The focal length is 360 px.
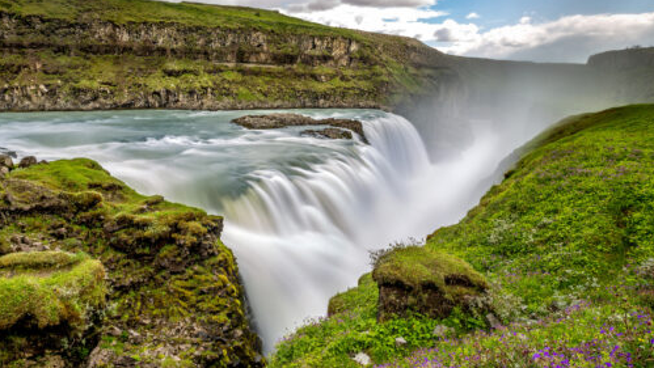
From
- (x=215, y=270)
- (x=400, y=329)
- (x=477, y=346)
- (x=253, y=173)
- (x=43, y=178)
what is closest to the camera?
(x=477, y=346)

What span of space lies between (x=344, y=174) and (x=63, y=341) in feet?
91.7

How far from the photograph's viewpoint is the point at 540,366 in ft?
13.5

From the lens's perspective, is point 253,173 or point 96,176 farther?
point 253,173

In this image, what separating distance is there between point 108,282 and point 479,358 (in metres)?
9.75

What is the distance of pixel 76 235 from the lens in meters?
11.2

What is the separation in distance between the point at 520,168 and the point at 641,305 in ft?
67.6

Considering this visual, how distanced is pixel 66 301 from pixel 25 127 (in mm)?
55791

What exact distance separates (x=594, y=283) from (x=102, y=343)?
481 inches

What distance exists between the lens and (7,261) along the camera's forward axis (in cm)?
739

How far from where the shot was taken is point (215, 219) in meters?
14.3

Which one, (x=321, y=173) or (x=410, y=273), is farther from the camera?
(x=321, y=173)

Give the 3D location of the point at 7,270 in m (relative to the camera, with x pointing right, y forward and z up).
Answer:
(-6.75, 7.19, -1.82)

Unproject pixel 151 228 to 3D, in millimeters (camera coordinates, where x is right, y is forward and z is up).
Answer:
(-5981, 11812, -1504)

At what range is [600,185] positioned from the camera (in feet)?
49.2

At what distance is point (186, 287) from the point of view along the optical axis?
1093 centimetres

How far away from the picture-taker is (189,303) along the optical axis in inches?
413

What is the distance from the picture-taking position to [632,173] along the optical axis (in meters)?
15.3

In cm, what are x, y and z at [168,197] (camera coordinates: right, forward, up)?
(-984, 2151, -80)

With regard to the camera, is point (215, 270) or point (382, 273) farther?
point (215, 270)

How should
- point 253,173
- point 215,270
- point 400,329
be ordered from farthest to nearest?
point 253,173 > point 215,270 > point 400,329

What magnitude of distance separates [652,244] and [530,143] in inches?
1374

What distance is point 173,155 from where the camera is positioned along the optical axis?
32375 millimetres
